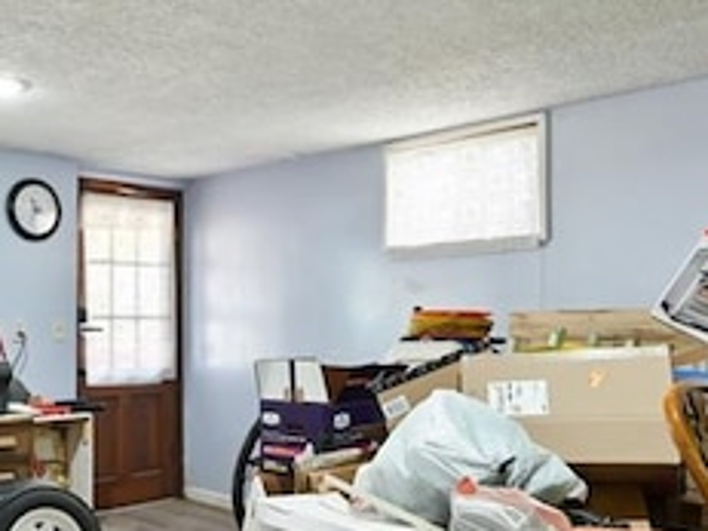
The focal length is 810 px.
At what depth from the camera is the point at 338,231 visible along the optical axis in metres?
4.95

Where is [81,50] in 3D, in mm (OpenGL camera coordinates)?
(-1023, 798, -2936)

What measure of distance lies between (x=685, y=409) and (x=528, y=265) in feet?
5.53

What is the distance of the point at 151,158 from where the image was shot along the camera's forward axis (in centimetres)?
493

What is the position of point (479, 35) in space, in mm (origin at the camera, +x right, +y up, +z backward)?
(389, 793, -3139)

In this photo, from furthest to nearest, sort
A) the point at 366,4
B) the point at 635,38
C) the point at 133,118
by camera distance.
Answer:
the point at 133,118
the point at 635,38
the point at 366,4

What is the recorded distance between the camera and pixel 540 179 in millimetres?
4229

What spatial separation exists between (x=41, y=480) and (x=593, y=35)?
2.83 metres

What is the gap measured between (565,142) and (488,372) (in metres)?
1.46

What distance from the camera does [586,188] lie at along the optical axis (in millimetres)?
4123

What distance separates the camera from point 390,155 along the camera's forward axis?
476 centimetres

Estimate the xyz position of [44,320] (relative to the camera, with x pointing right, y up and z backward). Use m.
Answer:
(-1.88, -0.33, -4.63)

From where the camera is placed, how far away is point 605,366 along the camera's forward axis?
2998 mm

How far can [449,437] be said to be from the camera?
241 centimetres

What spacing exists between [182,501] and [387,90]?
3.13 m

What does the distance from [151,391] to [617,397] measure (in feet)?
10.9

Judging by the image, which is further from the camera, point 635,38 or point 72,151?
point 72,151

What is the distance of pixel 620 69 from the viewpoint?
369 centimetres

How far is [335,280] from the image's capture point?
494cm

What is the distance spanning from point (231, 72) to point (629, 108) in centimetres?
180

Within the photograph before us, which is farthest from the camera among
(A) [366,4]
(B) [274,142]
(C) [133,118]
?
(B) [274,142]

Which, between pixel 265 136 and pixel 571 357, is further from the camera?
pixel 265 136

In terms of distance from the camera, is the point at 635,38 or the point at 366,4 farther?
the point at 635,38
